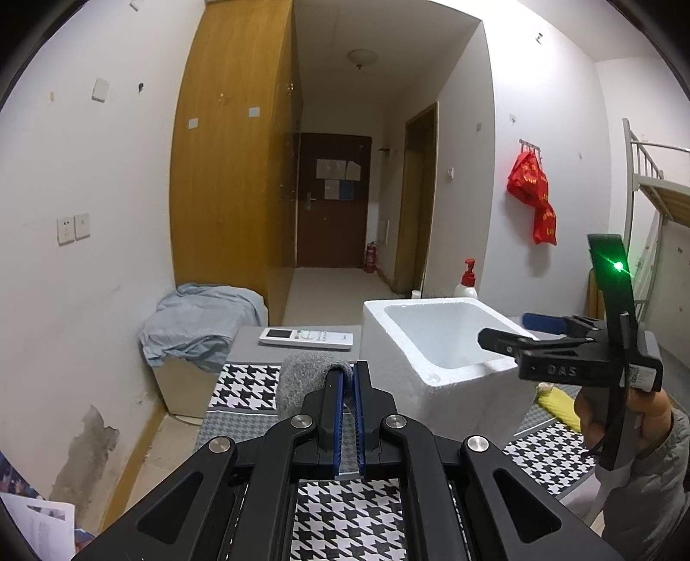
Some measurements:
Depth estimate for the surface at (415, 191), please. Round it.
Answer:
It's about 271 cm away.
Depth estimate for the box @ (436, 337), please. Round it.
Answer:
It's about 36 cm away.
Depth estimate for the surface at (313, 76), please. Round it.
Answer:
It's about 225 cm away.
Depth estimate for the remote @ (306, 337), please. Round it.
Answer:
It's about 53 cm away.
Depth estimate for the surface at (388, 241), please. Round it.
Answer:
It's about 335 cm away.
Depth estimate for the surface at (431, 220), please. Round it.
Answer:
It's about 216 cm away.
